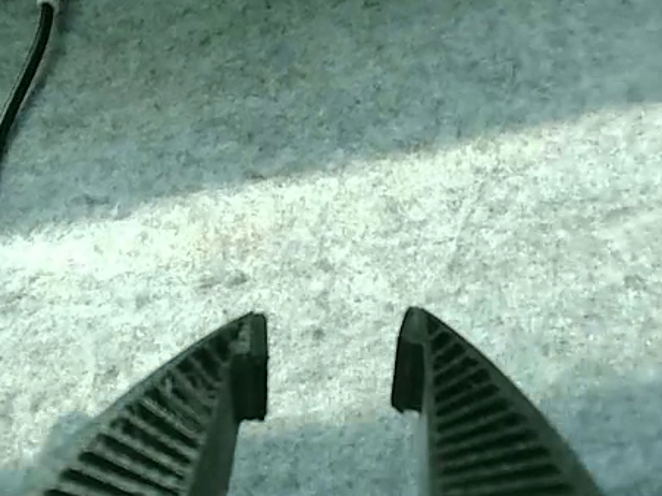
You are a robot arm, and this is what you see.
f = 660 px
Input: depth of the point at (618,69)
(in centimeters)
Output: Looks like 20 centimeters.
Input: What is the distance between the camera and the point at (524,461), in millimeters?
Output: It's 93 millimeters away.
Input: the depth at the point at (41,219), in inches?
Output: About 8 inches.
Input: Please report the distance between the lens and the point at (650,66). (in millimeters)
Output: The depth is 200 millimeters.
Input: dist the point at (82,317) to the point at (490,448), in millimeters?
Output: Somewhere around 135 millimeters.
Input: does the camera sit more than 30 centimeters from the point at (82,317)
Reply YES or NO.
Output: NO
